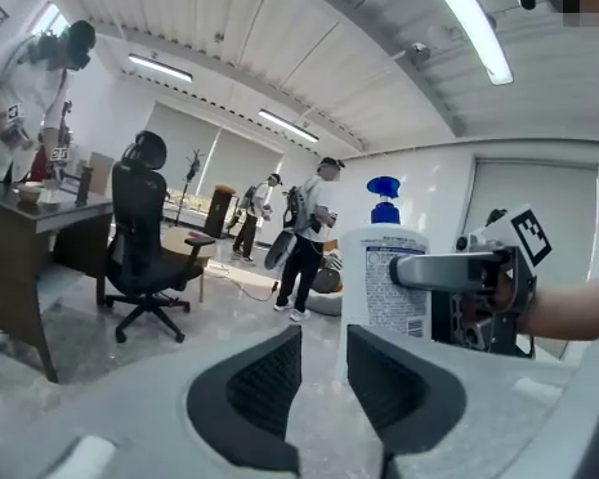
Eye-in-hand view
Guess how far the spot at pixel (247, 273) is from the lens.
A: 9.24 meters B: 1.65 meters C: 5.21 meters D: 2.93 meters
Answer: D
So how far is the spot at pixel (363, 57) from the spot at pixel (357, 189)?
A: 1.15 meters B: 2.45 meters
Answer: B
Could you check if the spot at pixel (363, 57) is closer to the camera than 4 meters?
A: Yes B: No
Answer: A
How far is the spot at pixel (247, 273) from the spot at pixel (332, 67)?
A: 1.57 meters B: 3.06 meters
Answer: B
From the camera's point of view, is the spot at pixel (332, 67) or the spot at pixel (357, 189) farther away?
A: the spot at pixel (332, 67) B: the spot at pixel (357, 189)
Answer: B
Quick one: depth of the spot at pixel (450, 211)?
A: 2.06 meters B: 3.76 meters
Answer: A
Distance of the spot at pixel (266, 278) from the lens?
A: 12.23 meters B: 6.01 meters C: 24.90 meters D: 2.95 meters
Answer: D
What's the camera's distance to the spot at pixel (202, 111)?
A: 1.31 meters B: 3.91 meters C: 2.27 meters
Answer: B
